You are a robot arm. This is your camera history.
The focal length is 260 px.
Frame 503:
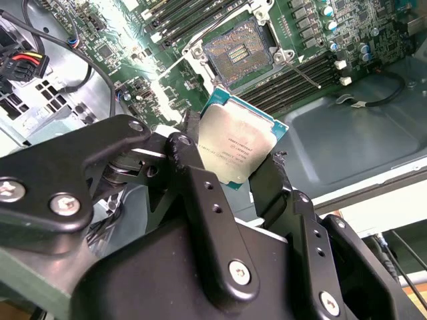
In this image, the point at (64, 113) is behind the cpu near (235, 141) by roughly 0.101 metres.
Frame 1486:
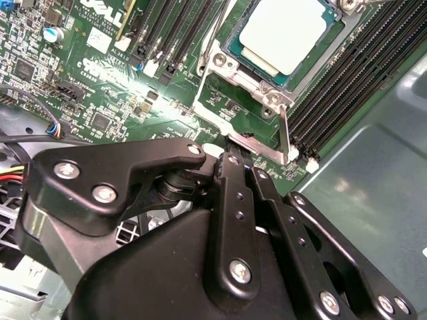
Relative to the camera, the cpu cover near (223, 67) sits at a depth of 0.175 metres.
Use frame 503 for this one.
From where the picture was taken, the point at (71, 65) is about 0.300 metres away.
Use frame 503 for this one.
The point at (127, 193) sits 0.382 metres from the camera.
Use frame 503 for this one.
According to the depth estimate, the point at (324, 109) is 0.293 metres from the camera.
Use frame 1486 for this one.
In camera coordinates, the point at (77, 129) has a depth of 0.200 metres.
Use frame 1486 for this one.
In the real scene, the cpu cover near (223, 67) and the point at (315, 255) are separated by 0.133 metres, point to point.
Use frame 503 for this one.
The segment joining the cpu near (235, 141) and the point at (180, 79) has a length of 0.179 metres.
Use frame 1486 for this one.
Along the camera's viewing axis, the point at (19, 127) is 0.212 metres out.
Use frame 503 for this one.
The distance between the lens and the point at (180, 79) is 0.295 metres.
